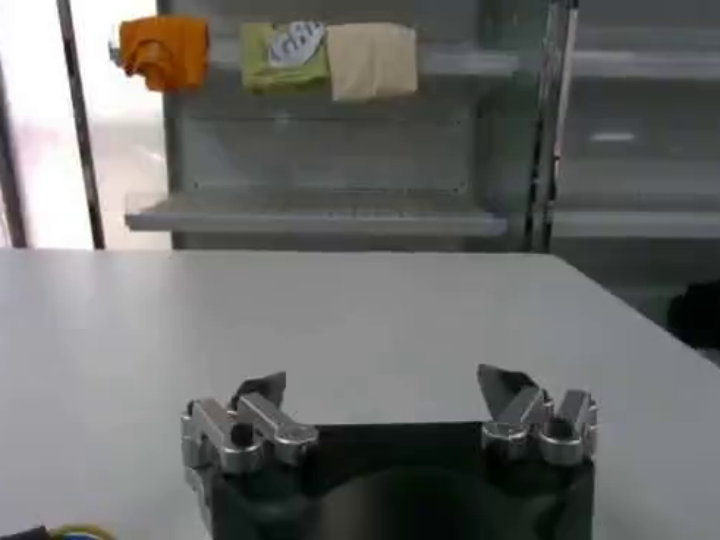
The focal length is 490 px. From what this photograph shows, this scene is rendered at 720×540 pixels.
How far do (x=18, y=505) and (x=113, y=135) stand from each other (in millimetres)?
1695

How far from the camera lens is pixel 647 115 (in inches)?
56.02

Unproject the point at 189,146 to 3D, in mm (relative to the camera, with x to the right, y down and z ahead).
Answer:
(-506, -368, 1467)

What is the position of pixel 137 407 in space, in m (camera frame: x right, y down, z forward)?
(-0.134, 0.082, 0.293)

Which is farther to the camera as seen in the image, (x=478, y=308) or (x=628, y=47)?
(x=628, y=47)

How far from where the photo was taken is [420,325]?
1.367ft

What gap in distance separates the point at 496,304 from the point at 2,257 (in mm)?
579

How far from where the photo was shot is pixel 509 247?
1.145 meters

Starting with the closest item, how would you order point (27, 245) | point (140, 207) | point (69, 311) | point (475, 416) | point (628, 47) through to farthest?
point (475, 416), point (69, 311), point (140, 207), point (628, 47), point (27, 245)

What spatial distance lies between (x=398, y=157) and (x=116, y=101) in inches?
37.86

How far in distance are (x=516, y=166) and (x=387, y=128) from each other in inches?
18.44

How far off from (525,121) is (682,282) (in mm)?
914

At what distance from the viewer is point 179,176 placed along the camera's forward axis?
58.72 inches

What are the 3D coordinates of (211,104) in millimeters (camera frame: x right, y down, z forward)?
(-430, -479, 1432)

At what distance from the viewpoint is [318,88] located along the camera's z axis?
1.069 metres

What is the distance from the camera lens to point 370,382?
1.064ft

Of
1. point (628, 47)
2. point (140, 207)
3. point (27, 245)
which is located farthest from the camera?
point (27, 245)

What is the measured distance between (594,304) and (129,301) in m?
0.449

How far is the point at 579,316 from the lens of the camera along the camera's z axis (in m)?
0.439

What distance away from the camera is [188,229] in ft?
3.788

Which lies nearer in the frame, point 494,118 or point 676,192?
point 494,118

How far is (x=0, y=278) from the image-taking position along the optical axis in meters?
0.520

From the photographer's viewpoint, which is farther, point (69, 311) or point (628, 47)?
point (628, 47)
